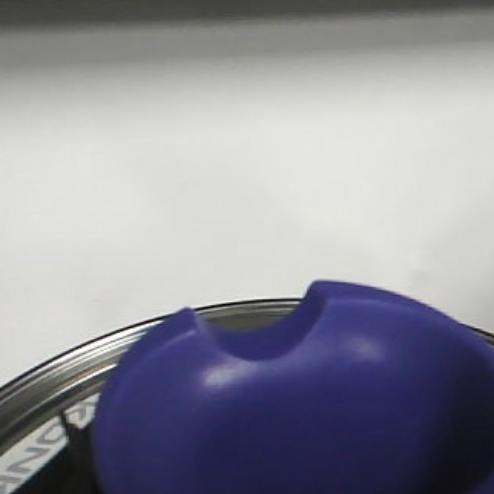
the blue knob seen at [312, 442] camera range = 10.7 cm
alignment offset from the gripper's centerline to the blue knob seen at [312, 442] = 0.0 cm to the right, then 0.9 cm up
